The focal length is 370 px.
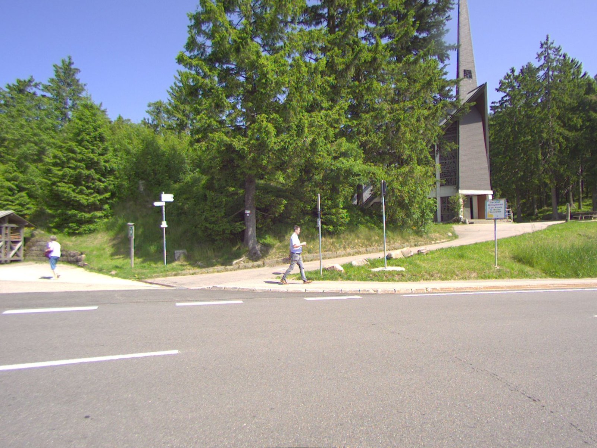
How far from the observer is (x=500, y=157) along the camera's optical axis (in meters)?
49.9

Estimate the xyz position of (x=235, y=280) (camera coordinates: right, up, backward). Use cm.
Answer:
(-204, -177, -1192)

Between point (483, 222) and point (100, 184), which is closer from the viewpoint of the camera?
point (100, 184)

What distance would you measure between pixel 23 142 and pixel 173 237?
13752 millimetres

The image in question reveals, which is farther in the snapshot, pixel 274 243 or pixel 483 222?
pixel 483 222

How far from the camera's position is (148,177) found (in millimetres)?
24679

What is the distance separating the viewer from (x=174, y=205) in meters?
22.2

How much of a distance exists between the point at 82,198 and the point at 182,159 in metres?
6.96

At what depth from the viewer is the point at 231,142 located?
1420 cm

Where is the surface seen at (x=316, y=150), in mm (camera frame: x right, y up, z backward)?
(731, 2903, -15094)

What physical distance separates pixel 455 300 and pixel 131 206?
20710mm

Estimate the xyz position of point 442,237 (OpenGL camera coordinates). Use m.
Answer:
(9.19, -0.82, -23.31)

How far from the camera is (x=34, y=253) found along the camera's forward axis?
22.0 m

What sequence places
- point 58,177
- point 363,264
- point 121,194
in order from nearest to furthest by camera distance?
point 363,264 < point 58,177 < point 121,194

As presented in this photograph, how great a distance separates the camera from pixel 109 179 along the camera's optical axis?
79.3ft

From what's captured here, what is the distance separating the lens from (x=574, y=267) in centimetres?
1581

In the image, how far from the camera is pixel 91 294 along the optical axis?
9.07 meters

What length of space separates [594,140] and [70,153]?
181 feet

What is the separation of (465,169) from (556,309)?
105ft

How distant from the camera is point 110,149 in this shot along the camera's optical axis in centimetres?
2520

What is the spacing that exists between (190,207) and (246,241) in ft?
14.5

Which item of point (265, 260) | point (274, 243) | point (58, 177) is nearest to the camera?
point (265, 260)

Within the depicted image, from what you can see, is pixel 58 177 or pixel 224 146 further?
pixel 58 177
